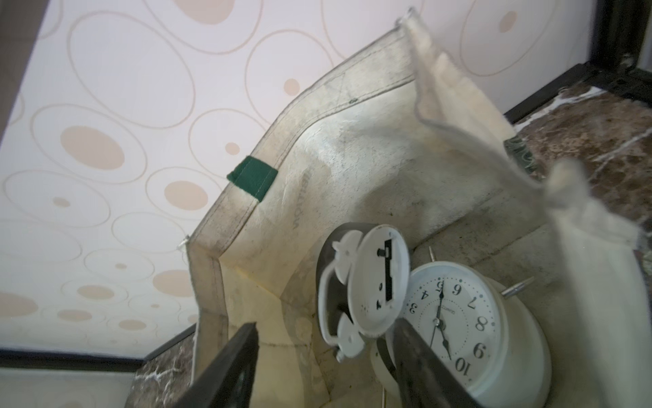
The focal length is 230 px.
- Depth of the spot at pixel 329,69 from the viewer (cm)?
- ~25.8 centimetres
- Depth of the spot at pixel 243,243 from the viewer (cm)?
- ~23.4 centimetres
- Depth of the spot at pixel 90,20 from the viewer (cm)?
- ~19.9 centimetres
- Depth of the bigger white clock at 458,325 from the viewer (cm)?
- ~17.9 centimetres
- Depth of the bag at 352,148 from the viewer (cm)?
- ~24.4 centimetres
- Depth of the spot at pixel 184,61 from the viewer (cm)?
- ~23.1 centimetres
